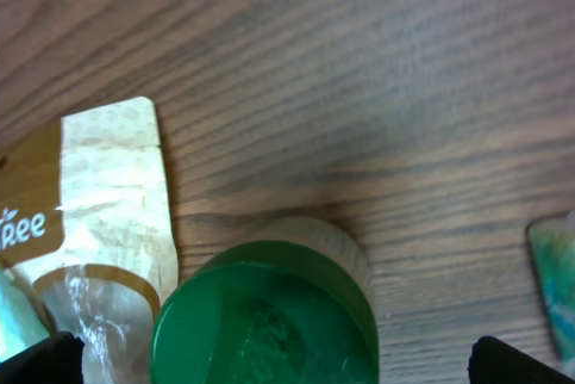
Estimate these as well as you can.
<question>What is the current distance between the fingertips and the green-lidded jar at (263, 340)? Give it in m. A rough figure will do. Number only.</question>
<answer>0.01</answer>
